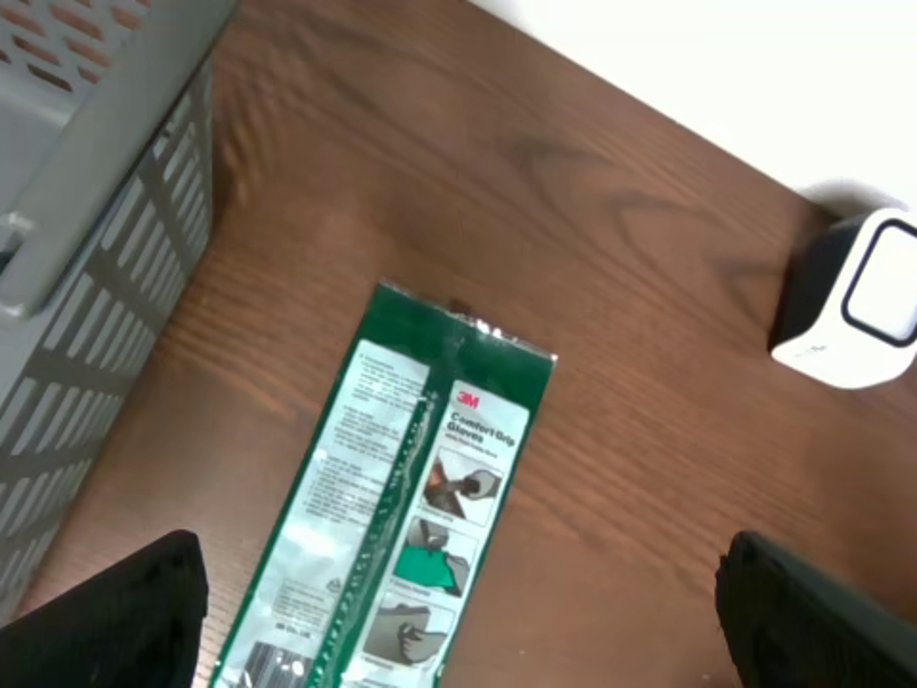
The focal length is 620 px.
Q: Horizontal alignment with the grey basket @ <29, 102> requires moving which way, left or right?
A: left
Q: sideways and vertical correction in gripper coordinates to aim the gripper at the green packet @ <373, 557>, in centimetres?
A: left by 5.5 / down by 22.3
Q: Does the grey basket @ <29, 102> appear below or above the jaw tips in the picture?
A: above
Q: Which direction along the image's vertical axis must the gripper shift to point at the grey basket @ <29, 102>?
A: up
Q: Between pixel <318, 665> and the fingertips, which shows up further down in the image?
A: pixel <318, 665>
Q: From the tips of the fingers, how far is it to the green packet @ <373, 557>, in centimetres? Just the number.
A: 32.1
